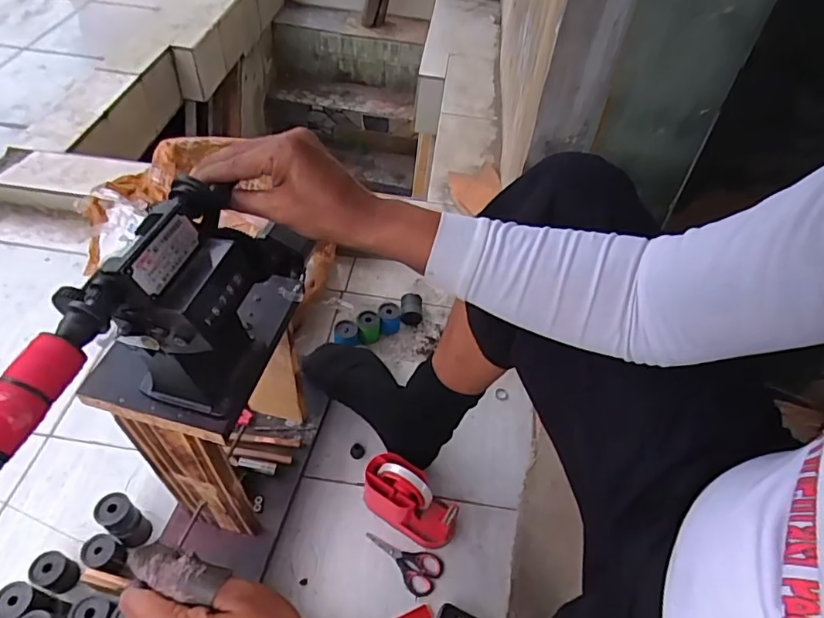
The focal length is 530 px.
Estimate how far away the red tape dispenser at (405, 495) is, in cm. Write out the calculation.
Endpoints: (365, 470), (455, 530)
Actual size ≈ 16.0 cm
Size in the image = √((455 − 365)² + (530 − 470)²) = 108 px
Distance from the camera = focal length × actual size ÷ size in the image = 530 × 16.0 ÷ 108 = 78.5 cm
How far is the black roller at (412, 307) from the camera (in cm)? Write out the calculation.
Endpoints: (411, 292), (411, 326)
Actual size ≈ 6.7 cm
Size in the image = 326 − 292 = 34 px
Distance from the camera = focal length × actual size ÷ size in the image = 530 × 6.7 ÷ 34 = 104.4 cm
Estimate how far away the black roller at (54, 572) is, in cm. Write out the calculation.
Endpoints: (33, 561), (77, 583)
Actual size ≈ 6.7 cm
Size in the image = √((77 − 33)² + (583 − 561)²) = 49 px
Distance from the camera = focal length × actual size ÷ size in the image = 530 × 6.7 ÷ 49 = 72.5 cm
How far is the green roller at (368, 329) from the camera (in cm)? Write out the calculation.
Endpoints: (368, 310), (368, 344)
Actual size ≈ 6.6 cm
Size in the image = 344 − 310 = 34 px
Distance from the camera = focal length × actual size ÷ size in the image = 530 × 6.6 ÷ 34 = 102.9 cm
